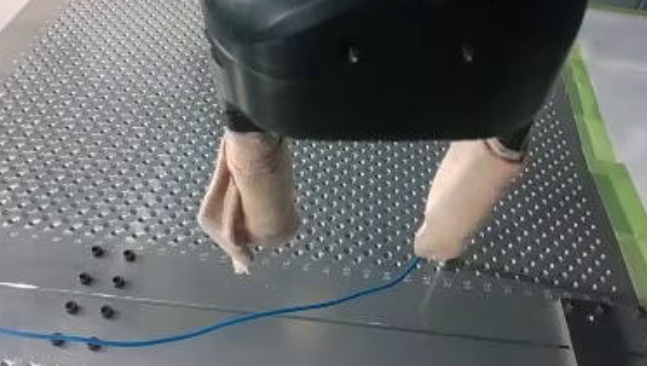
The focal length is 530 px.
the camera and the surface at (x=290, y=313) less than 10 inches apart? No.
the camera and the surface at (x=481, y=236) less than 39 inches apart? Yes.
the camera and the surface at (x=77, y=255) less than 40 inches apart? Yes.
